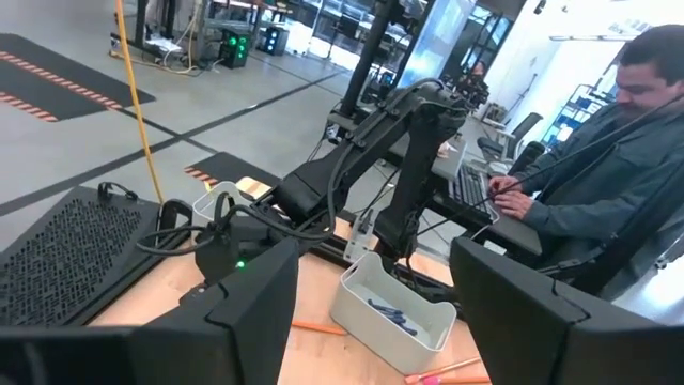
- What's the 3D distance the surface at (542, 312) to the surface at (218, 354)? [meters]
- 0.058 m
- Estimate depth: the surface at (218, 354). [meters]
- 0.054 m
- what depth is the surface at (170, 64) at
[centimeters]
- 384.9 cm
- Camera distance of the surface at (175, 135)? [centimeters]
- 265.5 cm
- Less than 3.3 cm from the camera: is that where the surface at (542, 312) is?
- no
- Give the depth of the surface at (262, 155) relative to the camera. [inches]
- 114.2 in
